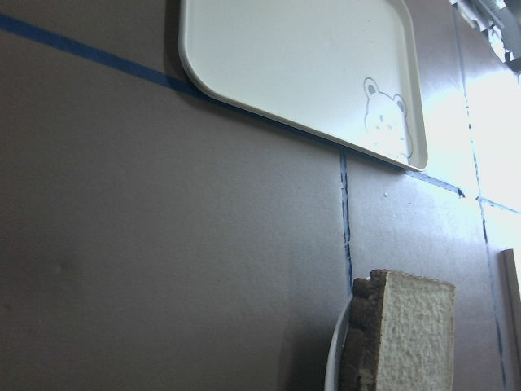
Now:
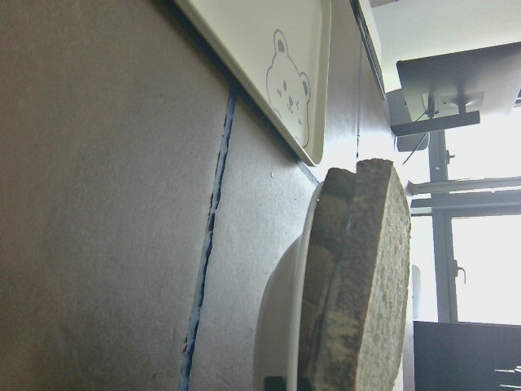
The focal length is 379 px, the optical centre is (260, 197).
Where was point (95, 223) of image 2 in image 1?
[286, 278]
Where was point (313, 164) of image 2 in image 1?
[419, 170]
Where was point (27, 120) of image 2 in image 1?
[246, 240]
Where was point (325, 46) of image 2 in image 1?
[412, 54]
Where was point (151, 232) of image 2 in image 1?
[314, 272]
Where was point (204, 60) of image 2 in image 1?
[318, 145]
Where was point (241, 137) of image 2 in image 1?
[355, 180]
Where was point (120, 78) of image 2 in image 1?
[277, 192]
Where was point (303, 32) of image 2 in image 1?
[388, 58]
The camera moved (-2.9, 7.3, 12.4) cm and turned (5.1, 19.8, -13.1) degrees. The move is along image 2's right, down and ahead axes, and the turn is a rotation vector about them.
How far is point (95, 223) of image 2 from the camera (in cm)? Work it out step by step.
Same point in image 1: (286, 278)
Lens distortion: small
With the camera's turn undone = (286, 278) rotated by (-5.1, -19.8, 13.1) degrees = (127, 307)
Shift in y = 307 - 223 = 84 px
Pixels from centre = 307 - 197 = 110 px
Depth = (focal length * move down - pixels from centre * move ahead) / shift = (379 * 7.3 - 110 * 12.4) / 84 = (2766.7 - 1364) / 84 = 1402.7 / 84 = 16.7 cm
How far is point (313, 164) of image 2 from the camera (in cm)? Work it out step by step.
Same point in image 1: (419, 170)
Lens distortion: small
With the camera's turn undone = (419, 170) rotated by (-5.1, -19.8, 13.1) degrees = (279, 224)
Shift in y = 224 - 164 = 60 px
Pixels from centre = 224 - 197 = 27 px
Depth = (focal length * move down - pixels from centre * move ahead) / shift = (379 * 7.3 - 27 * 12.4) / 60 = (2766.7 - 334.8) / 60 = 2431.9 / 60 = 40.5 cm
